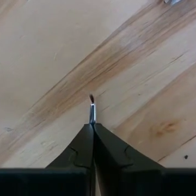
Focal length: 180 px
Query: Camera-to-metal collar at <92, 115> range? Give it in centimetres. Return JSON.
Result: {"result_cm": 11.1}
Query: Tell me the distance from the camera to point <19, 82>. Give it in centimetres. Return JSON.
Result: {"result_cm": 10.3}
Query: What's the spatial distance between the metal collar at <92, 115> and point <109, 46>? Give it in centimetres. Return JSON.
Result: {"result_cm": 4.3}
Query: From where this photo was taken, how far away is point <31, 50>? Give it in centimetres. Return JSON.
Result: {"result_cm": 9.8}
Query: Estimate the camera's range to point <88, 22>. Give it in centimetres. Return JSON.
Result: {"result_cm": 9.5}
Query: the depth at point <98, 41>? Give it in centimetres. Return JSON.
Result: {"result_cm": 9.9}
